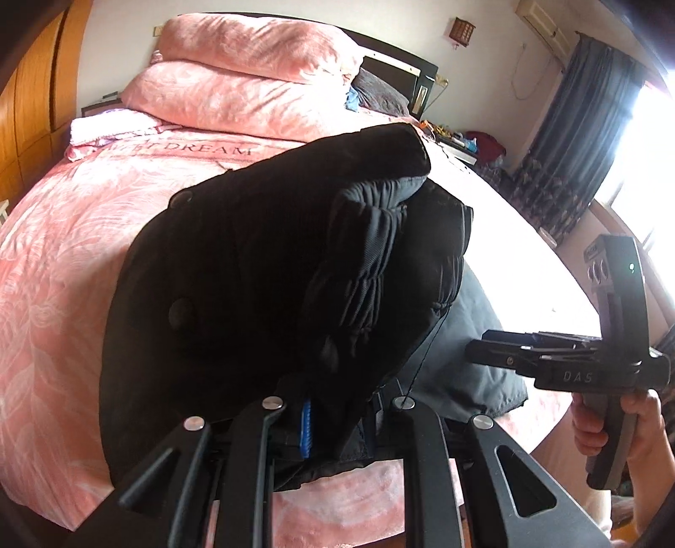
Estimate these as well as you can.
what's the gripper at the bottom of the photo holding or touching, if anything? it seems to be touching the lower edge of a bulky black piece of fabric that looks like a padded jacket.
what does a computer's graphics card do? it processes and renders the images that get shown on the screen.
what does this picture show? it shows a bedroom where black gripper jaws reach toward a dark padded garment on a pink bed, while a hand on the right holds another gripper device marked "das".
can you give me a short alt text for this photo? grippers working on dark clothing on a bed
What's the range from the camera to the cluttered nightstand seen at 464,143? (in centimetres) 172.8 centimetres
